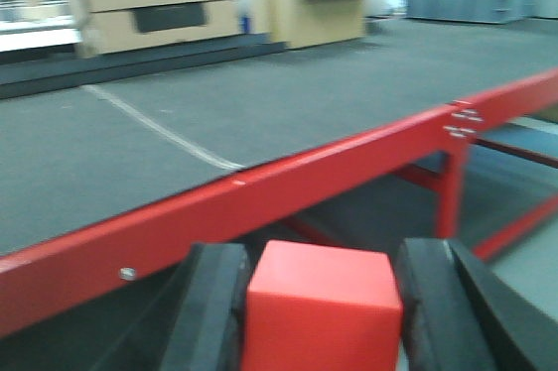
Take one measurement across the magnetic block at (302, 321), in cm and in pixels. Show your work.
Real size ≈ 3.1 cm
Endpoints: (246, 316), (400, 330)
Size in the image = sqrt((400 - 246)^2 + (330 - 316)^2) = 155 px
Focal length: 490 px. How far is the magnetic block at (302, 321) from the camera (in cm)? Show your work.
Distance = focal length * real size / size in the image = 490 * 3.1 / 155 = 9.8 cm
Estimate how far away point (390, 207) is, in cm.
216.1
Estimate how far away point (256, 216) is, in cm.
84.6
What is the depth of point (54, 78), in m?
1.375
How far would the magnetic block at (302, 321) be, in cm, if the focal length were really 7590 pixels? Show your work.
Distance = focal length * real size / size in the image = 7590 * 3.1 / 155 = 151.8 cm
